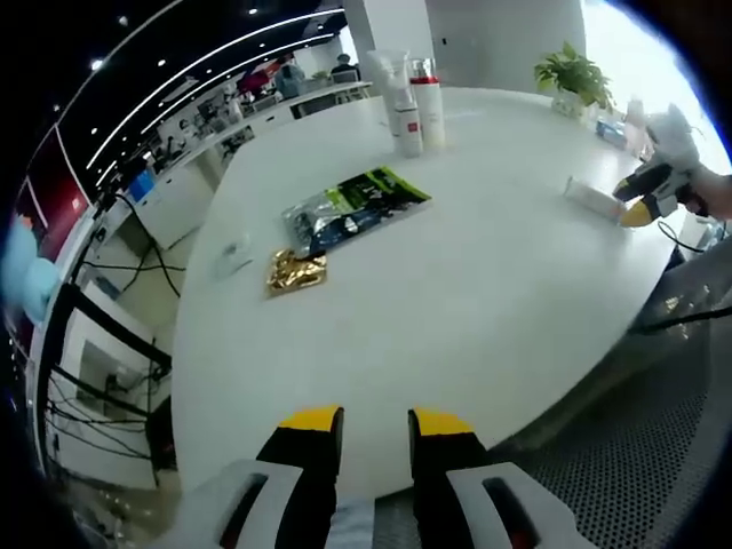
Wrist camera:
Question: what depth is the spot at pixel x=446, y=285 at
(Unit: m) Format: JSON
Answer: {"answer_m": 0.187}

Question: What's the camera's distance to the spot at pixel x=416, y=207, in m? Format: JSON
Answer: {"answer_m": 0.250}

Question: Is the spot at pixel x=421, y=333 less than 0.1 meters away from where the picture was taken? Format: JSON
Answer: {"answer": false}

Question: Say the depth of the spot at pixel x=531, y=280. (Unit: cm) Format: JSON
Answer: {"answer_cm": 17.4}

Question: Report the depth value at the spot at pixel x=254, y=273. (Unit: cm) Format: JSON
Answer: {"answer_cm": 24.1}

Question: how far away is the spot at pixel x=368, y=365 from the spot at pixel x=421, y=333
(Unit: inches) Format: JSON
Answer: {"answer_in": 1.7}

